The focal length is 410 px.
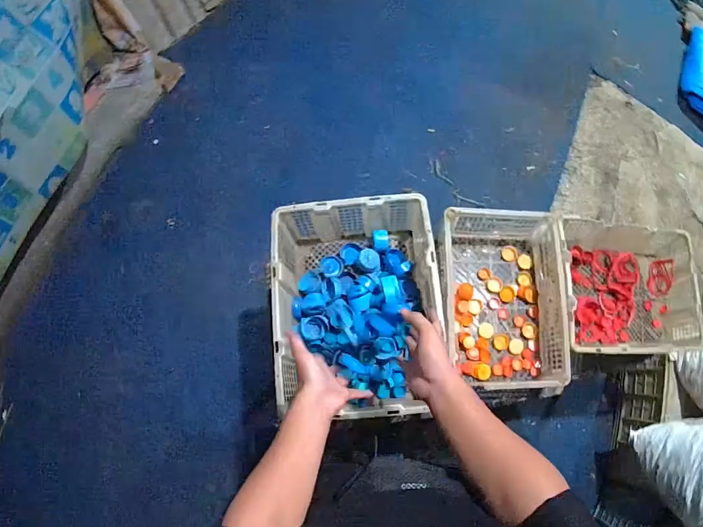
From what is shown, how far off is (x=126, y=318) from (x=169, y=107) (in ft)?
3.398

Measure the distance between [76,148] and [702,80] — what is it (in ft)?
11.850

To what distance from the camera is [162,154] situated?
5.558ft

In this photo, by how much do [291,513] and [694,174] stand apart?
2.327 meters

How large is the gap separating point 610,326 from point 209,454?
1.429 m

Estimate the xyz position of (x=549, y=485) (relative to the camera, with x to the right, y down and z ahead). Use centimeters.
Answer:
(22.3, 24.3, 36.1)

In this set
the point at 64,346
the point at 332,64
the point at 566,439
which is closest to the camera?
the point at 566,439

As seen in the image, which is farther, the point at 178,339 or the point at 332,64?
the point at 332,64

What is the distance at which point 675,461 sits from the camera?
0.733 meters

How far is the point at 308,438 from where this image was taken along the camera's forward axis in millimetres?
481

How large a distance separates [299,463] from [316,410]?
7.9 cm

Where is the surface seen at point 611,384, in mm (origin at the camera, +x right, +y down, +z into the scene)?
(981, 428, 1241)

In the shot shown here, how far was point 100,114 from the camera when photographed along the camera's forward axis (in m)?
1.492

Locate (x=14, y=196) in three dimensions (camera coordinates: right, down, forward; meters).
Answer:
(-1.350, -0.320, 1.187)

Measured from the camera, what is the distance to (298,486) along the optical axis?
1.409ft

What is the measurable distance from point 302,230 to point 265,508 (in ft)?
2.293

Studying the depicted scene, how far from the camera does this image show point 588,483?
3.893 feet

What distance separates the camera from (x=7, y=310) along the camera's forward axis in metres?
1.348

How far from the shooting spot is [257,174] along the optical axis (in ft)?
5.434

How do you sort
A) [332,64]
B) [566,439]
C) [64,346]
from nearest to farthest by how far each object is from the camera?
[566,439], [64,346], [332,64]

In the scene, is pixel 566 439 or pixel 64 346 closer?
pixel 566 439

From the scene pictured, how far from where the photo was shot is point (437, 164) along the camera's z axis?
164.6 cm

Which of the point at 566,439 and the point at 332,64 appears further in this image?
the point at 332,64
